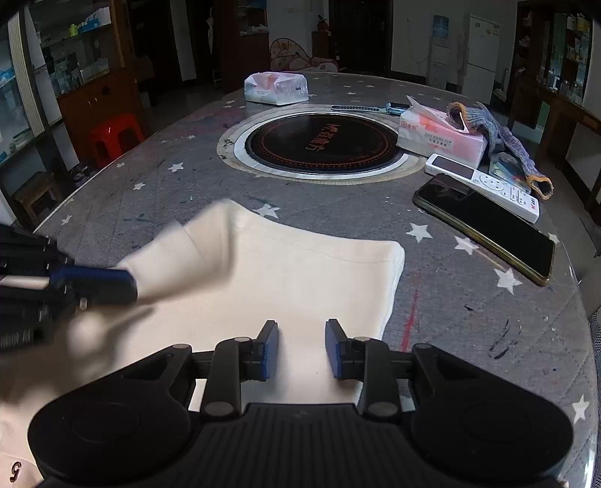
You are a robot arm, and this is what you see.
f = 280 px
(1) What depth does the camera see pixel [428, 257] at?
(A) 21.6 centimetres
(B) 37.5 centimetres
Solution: A
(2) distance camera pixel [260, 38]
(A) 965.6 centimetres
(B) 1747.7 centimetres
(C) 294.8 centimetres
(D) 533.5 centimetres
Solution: C
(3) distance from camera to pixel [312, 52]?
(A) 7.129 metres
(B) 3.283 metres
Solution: B
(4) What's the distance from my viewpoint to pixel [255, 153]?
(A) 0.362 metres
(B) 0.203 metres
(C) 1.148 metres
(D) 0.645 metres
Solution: A
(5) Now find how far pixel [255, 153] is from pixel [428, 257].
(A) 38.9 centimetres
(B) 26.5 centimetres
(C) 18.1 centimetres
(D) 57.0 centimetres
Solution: B
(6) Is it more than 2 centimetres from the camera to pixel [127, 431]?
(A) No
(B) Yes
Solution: B
